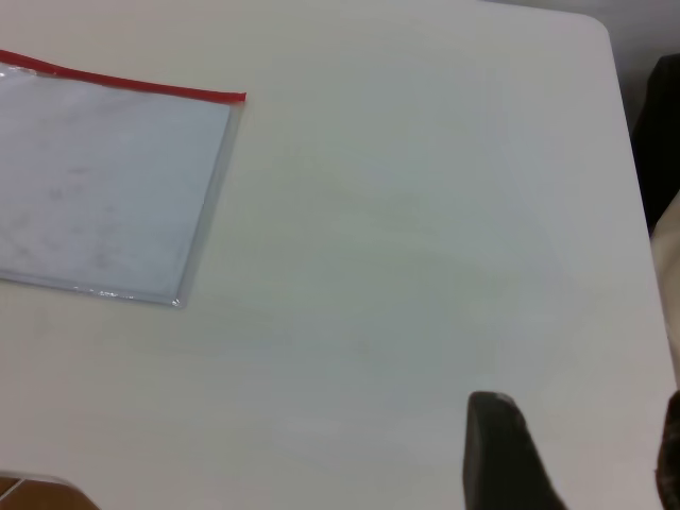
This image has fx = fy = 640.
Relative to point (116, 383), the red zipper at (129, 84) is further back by 6 in.
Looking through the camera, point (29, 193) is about 21 in away.
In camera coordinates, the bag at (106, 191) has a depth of 22 in.
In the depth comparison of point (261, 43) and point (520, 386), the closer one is point (520, 386).
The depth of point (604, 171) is 24 in.
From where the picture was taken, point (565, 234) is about 23 in away.
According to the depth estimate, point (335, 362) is 19 in from the camera.
